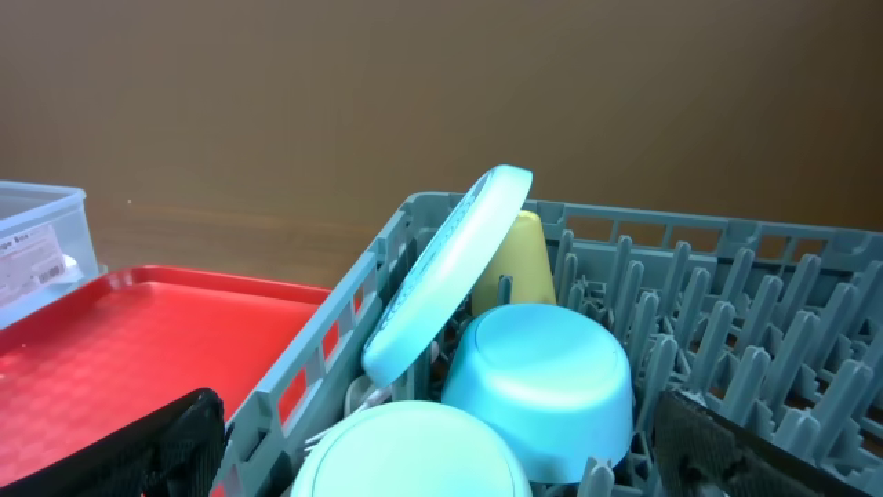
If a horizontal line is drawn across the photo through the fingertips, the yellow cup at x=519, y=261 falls above it.
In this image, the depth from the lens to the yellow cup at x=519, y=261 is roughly 35 cm.
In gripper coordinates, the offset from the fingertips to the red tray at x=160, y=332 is 26 cm to the left, 17 cm down and 27 cm forward.
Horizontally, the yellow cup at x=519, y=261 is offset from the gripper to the right.
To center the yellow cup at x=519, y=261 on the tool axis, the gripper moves 6 cm to the right and 9 cm down.
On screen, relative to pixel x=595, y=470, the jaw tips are higher.
